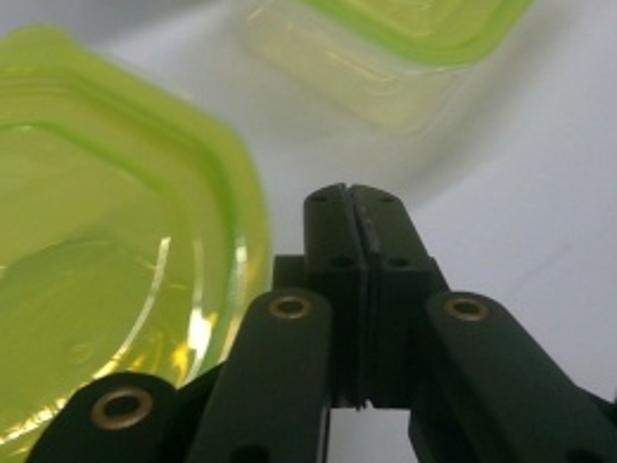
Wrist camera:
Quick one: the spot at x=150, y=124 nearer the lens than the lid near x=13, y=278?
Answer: nope
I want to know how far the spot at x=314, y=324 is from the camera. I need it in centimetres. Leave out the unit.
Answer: 7.4
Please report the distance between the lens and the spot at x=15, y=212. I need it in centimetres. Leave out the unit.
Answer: 16.4
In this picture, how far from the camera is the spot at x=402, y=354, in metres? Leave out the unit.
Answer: 0.085
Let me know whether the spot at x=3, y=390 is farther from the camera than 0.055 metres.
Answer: yep
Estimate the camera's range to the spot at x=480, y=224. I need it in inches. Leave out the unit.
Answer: 7.1
